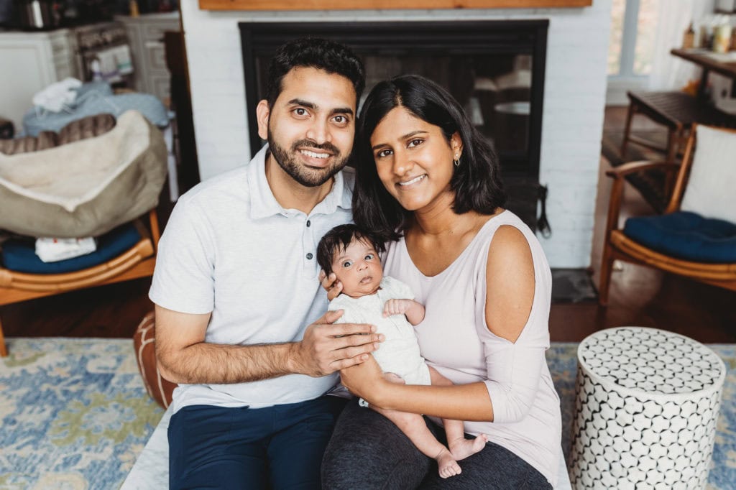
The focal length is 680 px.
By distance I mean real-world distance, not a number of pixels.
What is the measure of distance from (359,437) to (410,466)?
12 cm

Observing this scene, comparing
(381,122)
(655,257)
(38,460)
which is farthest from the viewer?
(655,257)

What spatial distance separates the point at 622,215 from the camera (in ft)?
14.3

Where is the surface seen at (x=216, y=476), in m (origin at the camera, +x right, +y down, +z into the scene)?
(-0.33, 0.50, 1.46)

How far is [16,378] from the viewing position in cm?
266

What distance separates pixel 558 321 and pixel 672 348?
119 centimetres

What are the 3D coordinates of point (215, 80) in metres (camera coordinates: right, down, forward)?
(-0.76, -0.82, 3.34)

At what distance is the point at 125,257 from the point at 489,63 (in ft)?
6.33

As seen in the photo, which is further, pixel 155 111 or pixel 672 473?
pixel 155 111

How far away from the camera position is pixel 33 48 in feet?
16.9

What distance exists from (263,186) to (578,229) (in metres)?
2.32

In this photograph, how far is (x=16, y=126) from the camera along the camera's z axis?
523 cm

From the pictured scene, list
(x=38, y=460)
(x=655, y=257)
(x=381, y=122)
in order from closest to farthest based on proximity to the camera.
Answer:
1. (x=381, y=122)
2. (x=38, y=460)
3. (x=655, y=257)

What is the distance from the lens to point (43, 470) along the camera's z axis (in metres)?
2.16

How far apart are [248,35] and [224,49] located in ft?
0.51

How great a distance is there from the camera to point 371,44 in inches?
127

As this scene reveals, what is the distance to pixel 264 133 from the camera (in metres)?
1.66

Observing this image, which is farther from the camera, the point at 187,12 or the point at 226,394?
the point at 187,12

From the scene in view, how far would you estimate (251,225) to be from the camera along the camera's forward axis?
5.28 feet

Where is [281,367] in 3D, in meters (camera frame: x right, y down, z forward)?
(-0.20, 0.28, 1.55)

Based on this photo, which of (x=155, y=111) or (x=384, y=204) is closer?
(x=384, y=204)

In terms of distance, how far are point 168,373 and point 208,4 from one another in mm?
2103

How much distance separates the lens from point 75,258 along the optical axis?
9.30ft
